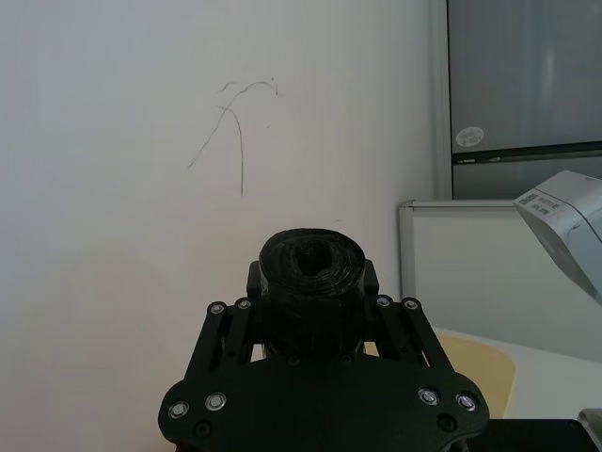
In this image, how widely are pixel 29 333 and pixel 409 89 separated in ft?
2.358

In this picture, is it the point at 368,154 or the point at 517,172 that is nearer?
the point at 368,154

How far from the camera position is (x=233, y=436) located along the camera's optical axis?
102 mm

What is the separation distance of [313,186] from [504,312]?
0.483m

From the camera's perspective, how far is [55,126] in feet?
0.940

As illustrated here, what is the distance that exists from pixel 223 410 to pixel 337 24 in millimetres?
555

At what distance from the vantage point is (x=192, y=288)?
0.401 meters

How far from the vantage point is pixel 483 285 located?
2.393 ft

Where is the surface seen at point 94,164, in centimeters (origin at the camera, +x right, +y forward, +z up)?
(-17.4, 31.1, 5.3)

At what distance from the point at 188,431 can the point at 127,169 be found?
284mm

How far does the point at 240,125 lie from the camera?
419 mm

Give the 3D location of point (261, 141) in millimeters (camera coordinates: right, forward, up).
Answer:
(-46, 446, 103)

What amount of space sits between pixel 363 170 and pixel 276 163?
214 mm

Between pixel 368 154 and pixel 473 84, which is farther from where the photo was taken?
pixel 473 84

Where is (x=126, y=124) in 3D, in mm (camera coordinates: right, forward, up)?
(-154, 327, 91)

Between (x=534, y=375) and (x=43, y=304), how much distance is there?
72.3 centimetres

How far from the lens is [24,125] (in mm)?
272

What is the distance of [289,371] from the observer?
123 mm

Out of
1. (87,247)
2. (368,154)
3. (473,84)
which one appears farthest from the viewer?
(473,84)

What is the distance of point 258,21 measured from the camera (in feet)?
1.383

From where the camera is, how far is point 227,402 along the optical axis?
0.112 meters

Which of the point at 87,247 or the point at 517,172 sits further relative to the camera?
the point at 517,172

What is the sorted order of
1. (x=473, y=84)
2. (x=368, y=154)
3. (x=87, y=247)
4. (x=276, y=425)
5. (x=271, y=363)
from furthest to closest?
(x=473, y=84)
(x=368, y=154)
(x=87, y=247)
(x=271, y=363)
(x=276, y=425)
